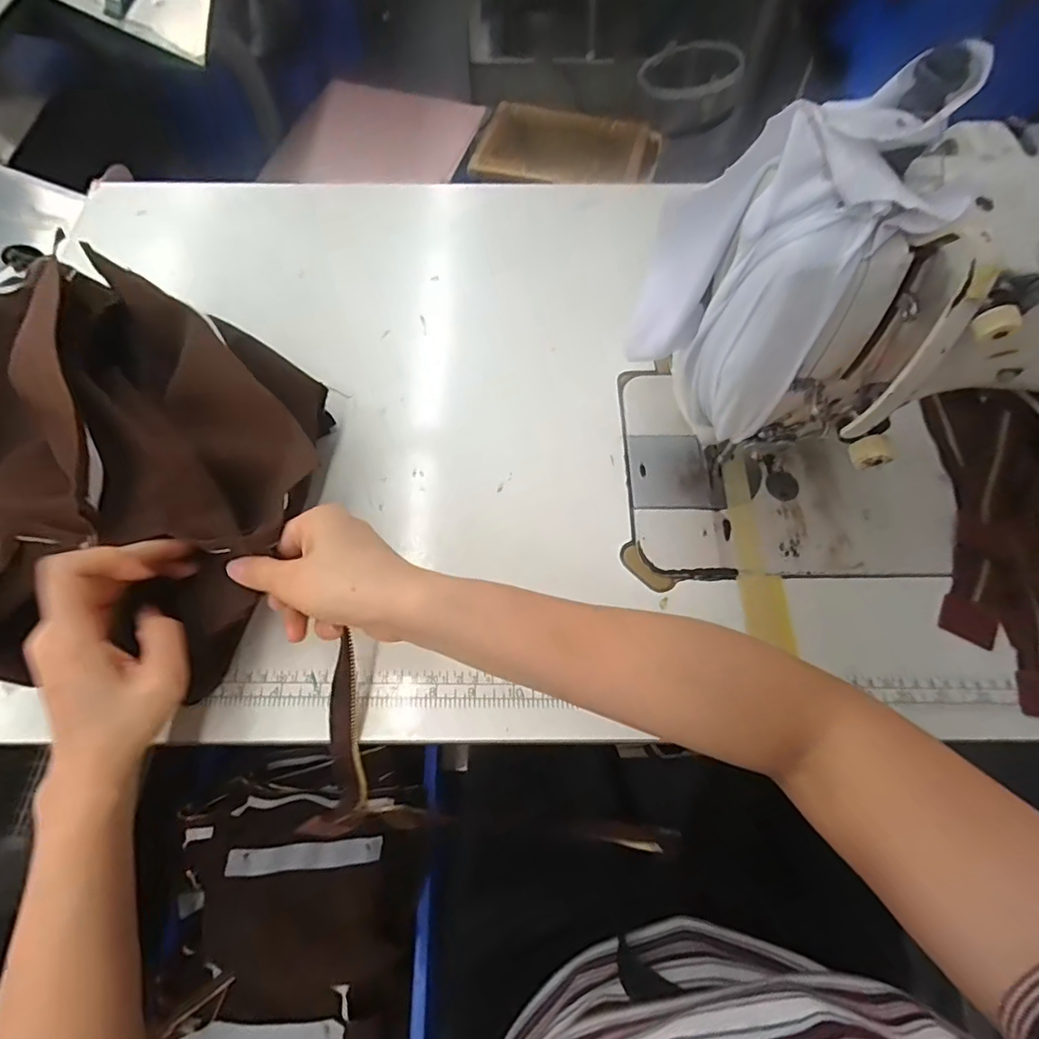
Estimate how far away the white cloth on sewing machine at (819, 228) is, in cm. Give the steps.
Opposite edges: (992, 45), (674, 385)
Real size ~ 22.5 cm
Apparent size = sqrt((992 - 674)**2 + (385 - 45)**2) = 466 px
Focal length ~ 550 px
Distance from the camera = focal length * real size / apparent size = 550 * 22.5 / 466 = 26.6 cm
